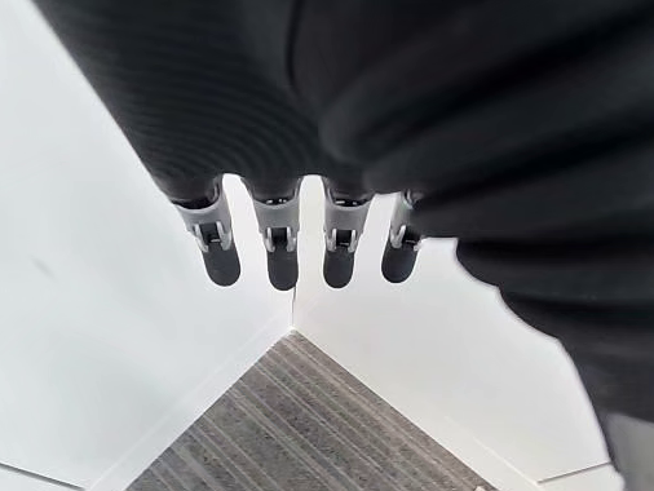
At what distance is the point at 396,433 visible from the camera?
0.573m

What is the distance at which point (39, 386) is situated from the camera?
1.058 feet

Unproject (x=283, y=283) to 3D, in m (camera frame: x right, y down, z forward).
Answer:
(-0.020, 0.017, 0.180)

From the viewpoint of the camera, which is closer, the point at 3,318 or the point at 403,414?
the point at 3,318

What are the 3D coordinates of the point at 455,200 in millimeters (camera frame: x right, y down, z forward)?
(21, -7, 67)

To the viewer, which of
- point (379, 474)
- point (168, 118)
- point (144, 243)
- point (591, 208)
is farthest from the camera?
point (379, 474)

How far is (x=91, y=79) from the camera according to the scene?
71 millimetres

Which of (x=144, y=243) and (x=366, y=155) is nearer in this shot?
(x=366, y=155)

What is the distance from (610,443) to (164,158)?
0.114 metres

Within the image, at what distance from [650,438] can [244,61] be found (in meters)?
0.098

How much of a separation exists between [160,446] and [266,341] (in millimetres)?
208

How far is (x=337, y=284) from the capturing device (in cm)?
18.1

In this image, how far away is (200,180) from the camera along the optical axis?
0.320ft

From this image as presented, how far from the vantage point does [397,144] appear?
65 millimetres

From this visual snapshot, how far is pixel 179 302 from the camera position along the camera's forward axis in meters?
0.407

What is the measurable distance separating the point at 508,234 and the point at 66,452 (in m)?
0.494

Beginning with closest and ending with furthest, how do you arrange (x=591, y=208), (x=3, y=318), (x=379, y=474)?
(x=591, y=208) → (x=3, y=318) → (x=379, y=474)

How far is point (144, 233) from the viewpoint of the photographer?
1.041 ft

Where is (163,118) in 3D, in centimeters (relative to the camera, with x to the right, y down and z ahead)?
(-3.1, -2.4, 7.6)

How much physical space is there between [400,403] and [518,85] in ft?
1.936

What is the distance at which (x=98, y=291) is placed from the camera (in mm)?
316

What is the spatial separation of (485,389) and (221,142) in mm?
447
